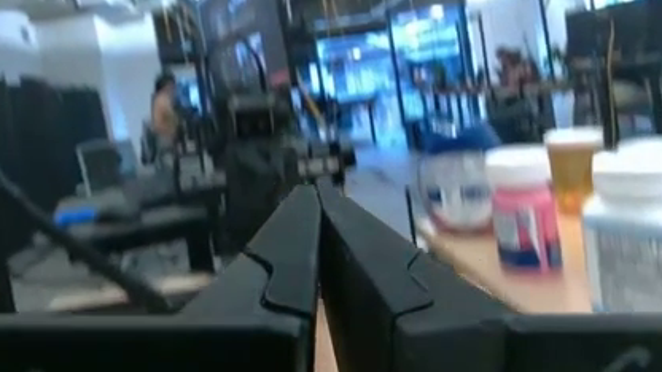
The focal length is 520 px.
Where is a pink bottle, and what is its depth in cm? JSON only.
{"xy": [524, 217], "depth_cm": 35.6}
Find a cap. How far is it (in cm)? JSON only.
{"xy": [517, 164], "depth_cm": 35.3}
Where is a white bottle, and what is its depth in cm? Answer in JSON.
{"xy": [654, 240], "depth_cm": 24.8}
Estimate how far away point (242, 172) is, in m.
0.529
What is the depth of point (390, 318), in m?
0.061
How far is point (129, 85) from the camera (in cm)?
392.8
